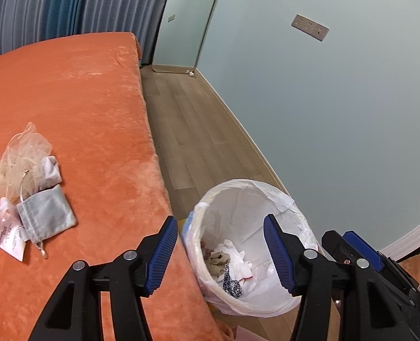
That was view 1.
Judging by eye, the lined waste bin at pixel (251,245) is 464 mm from the camera.
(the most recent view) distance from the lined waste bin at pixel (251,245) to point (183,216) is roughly 438 mm
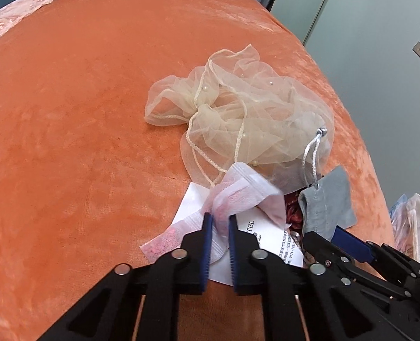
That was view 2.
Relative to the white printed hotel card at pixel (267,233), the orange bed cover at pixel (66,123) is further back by 21 mm.
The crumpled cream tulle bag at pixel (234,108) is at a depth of 157 mm.
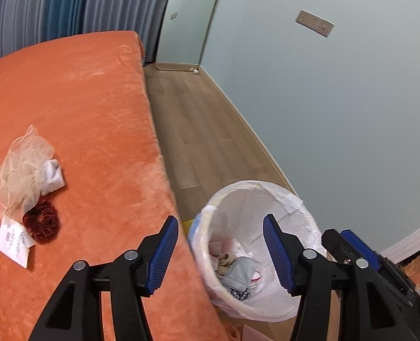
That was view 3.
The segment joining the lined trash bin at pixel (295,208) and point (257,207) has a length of 83 mm.
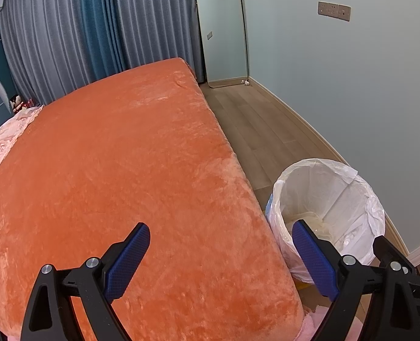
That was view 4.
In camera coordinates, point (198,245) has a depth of 302 mm.
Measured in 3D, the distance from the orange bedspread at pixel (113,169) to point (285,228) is 439 mm.
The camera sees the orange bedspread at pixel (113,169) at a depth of 461 mm.
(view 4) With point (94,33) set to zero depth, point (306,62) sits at -217 mm.
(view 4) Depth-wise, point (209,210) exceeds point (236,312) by 134 mm.
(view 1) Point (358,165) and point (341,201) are 204 mm apart.
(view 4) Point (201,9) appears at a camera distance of 1390 mm.
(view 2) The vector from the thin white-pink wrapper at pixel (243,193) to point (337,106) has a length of 313 mm.
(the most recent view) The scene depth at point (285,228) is 269 mm.
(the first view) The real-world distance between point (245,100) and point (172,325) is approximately 1346 mm.
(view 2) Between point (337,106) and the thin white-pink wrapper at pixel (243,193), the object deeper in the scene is point (337,106).
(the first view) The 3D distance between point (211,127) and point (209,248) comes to 1012 mm.
